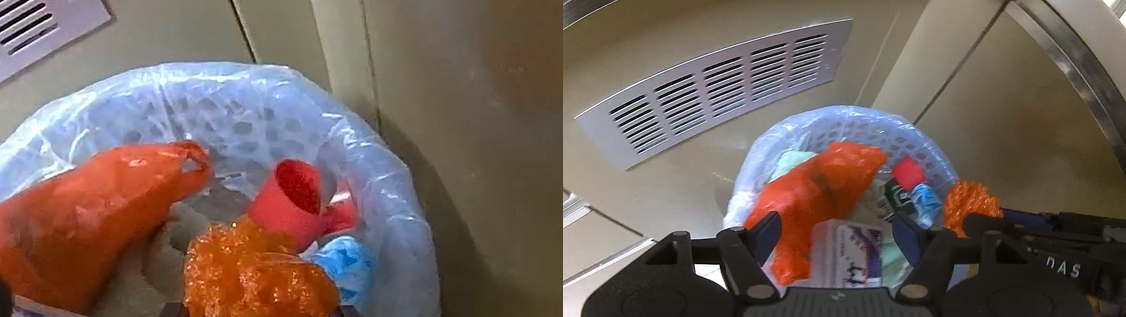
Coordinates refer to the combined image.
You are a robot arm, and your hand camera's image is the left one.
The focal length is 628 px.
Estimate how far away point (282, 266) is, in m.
0.144
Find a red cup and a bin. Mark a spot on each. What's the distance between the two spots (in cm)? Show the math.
Red cup: pixel (293, 202), depth ≈ 27.4 cm
Bin: pixel (414, 236), depth ≈ 24.2 cm
Gap across the image ≈ 4.8 cm
Depth gap = 27.4 − 24.2 = 3.2 cm
Straight-line distance = √(gap across the image² + depth gap²) = √(4.8² + 3.2²) = 5.8 cm
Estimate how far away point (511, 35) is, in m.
0.158
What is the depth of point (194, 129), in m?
0.329
